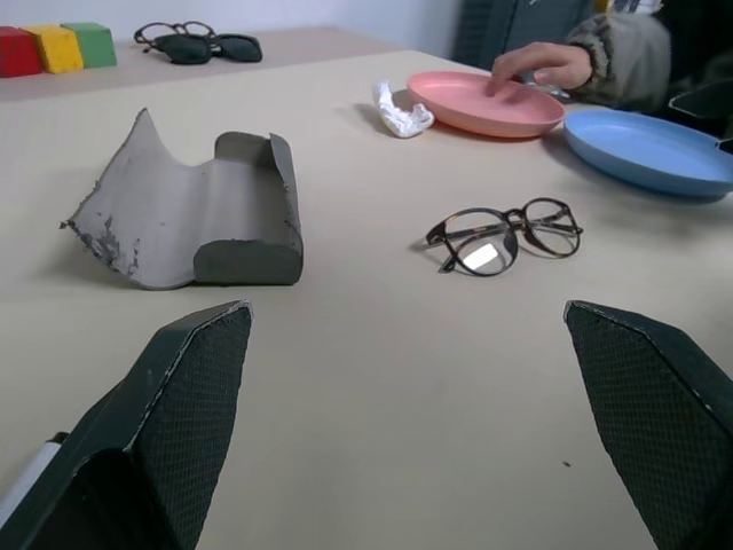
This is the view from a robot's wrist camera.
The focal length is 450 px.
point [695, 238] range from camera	36 cm.
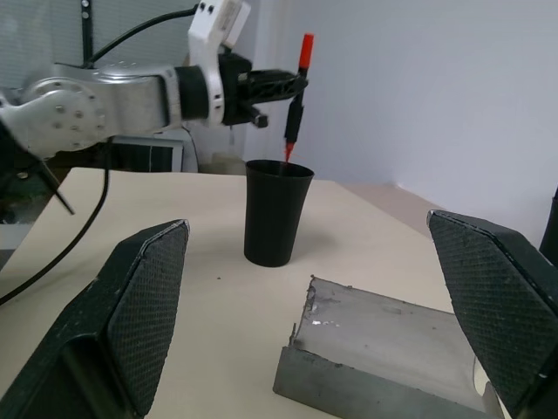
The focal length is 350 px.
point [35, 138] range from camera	25 cm.
